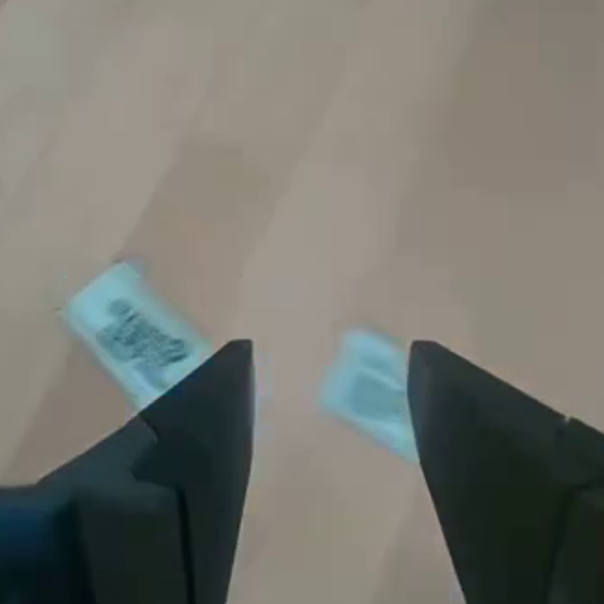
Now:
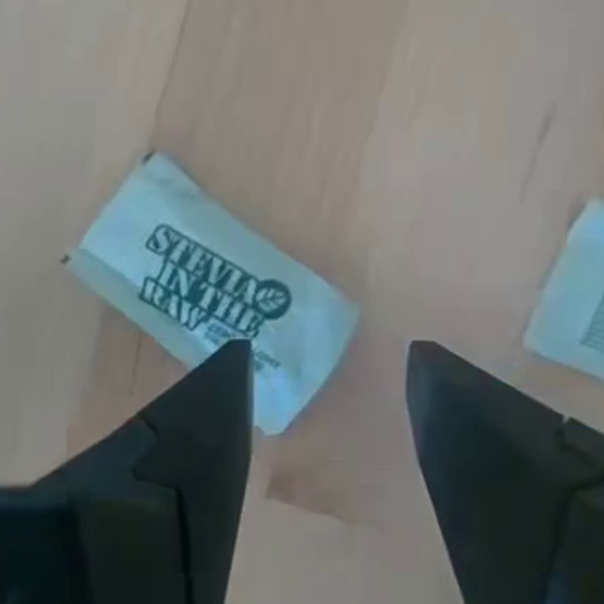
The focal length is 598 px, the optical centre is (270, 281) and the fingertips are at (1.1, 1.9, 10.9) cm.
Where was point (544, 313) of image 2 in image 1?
[330, 384]
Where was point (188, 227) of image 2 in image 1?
[136, 302]
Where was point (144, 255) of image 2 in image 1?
[106, 314]
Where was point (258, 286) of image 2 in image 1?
[171, 342]
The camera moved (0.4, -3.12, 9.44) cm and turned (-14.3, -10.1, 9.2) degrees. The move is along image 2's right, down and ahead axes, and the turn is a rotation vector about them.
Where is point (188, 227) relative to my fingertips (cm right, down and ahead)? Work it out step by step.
In image 1: (136, 302)
Lens distortion: small
With the camera's turn undone = (136, 302) rotated by (14.3, 10.1, -9.2) degrees = (235, 165)
Disparity in y = 165 - 227 = -62 px
Pixels from centre = 165 - 281 = -116 px
Depth = (focal length * move down - pixels from centre * move ahead) / disparity = (598 * (-3.12) - (-116) * 9.44) / (-62) = (-1865.76 - (-1095.04)) / (-62) = -770.72 / (-62) = 12.4 cm
Right of the camera = (x - centre x) * depth / focal length = (188 - 270) * 12.4 / 598 = -1.7 cm
Down from the camera = (y - centre y) * depth / focal length = (227 - 281) * 12.4 / 598 = -1.1 cm
From the fingertips = (right, down, depth) - fingertips = (-1.7, -1.1, 12.4) - (1.1, 1.9, 10.9) = (-2.8, -3.0, 1.5) cm
If I closed now, would that point be between the fingertips? no
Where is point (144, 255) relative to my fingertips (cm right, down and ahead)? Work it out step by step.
In image 1: (106, 314)
Lens distortion: small
With the camera's turn undone = (106, 314) rotated by (14.3, 10.1, -9.2) degrees = (209, 182)
Disparity in y = 182 - 255 = -73 px
Pixels from centre = 182 - 281 = -99 px
Depth = (focal length * move down - pixels from centre * move ahead) / disparity = (598 * (-3.12) - (-99) * 9.44) / (-73) = (-1865.76 - (-934.56)) / (-73) = -931.2 / (-73) = 12.8 cm
Right of the camera = (x - centre x) * depth / focal length = (144 - 270) * 12.8 / 598 = -2.7 cm
Down from the camera = (y - centre y) * depth / focal length = (255 - 281) * 12.8 / 598 = -0.6 cm
From the fingertips = (right, down, depth) - fingertips = (-2.7, -0.6, 12.8) - (1.1, 1.9, 10.9) = (-3.8, -2.5, 1.9) cm
If I closed now, would that point be between the fingertips? no
